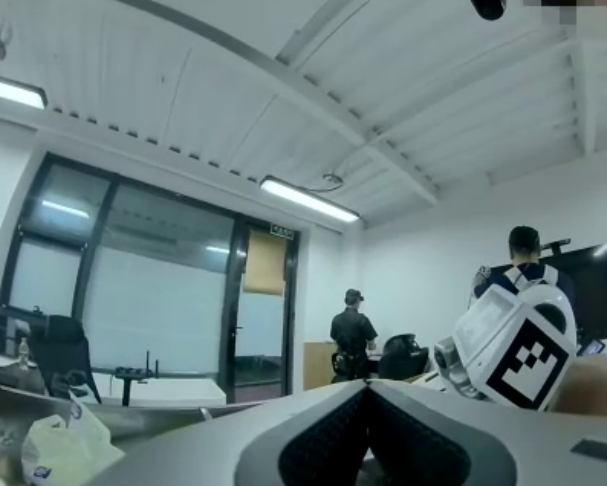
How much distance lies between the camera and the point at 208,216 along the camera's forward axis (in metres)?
3.050

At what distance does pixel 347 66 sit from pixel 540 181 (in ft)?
7.559

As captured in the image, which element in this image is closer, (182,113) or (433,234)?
(182,113)

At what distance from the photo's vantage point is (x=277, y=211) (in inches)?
129.32

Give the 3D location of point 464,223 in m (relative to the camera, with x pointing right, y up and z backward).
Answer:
(1.863, 0.271, -2.284)

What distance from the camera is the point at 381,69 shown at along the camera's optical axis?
56.55 inches

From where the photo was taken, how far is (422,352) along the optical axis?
137.7 centimetres

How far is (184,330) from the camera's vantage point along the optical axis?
8.408 ft

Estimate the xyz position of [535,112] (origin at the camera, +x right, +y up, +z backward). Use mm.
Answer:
(1902, 1261, -1233)

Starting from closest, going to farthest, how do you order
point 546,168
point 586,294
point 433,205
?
point 586,294, point 546,168, point 433,205

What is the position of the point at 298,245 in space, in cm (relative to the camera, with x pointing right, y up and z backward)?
(-7.2, -3.3, -353.2)

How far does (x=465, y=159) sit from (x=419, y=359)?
85.36 inches

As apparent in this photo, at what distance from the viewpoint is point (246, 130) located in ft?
7.336

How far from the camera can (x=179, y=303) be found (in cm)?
262.4

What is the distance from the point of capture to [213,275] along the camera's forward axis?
9.534 feet

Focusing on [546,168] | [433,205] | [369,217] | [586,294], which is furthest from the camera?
[369,217]

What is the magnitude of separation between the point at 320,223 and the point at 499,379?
3.424m

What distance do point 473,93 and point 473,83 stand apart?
20.9 centimetres

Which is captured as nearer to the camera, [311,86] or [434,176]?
[311,86]

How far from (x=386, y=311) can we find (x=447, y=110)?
2.452 metres

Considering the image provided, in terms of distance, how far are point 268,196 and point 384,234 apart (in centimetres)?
171.9

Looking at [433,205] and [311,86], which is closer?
[311,86]

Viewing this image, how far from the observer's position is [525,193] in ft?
5.764
